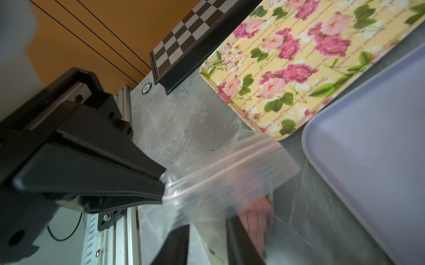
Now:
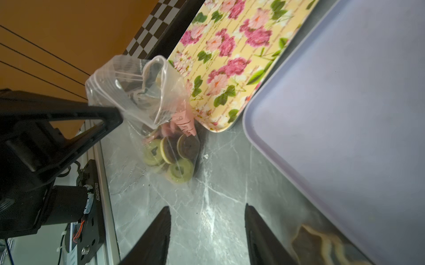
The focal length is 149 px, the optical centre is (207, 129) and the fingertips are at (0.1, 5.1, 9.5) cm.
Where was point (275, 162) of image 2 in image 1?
[341, 193]
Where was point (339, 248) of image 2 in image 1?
out of view
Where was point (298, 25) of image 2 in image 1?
[392, 41]
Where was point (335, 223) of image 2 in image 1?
out of view
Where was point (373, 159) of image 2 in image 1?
out of view
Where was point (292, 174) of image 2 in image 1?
[361, 212]
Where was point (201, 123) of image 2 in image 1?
[249, 125]
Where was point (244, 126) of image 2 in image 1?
[303, 142]
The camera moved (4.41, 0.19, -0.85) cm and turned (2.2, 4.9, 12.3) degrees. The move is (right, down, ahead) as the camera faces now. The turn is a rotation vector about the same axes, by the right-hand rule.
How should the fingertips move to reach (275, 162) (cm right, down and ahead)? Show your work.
Match in image 1: (341, 193)
Lens distortion: small
With the camera's turn undone = (341, 193) rotated by (-2.2, -4.9, -12.3) degrees = (331, 168)
Parallax in x = 331 - 275 = 56 px
Pixels from centre = 331 - 207 = 124 px
Depth = (focal length * move right - pixels from centre * move ahead) / parallax = (149 * 4.41 - 124 * (-0.85)) / 56 = (657.09 - (-105.4)) / 56 = 762.49 / 56 = 13.6 cm
Right of the camera: about 6.2 cm
Down from the camera: about 2.8 cm
From the fingertips = (right, down, depth) - fingertips = (6.2, 2.8, 13.6) - (0.1, 5.1, 9.5) = (6.1, -2.3, 4.1) cm
Would closing now pinch that exact spot? no
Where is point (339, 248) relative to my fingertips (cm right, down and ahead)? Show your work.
Match in image 1: out of view, so can't triangulate
Estimated depth: about 9.9 cm
Right of the camera: about 8.8 cm
Down from the camera: about 7.4 cm
From the fingertips = (right, down, depth) - fingertips = (8.8, 7.4, 9.9) - (0.1, 5.1, 9.5) = (8.7, 2.3, 0.4) cm
Would closing now pinch that exact spot? no
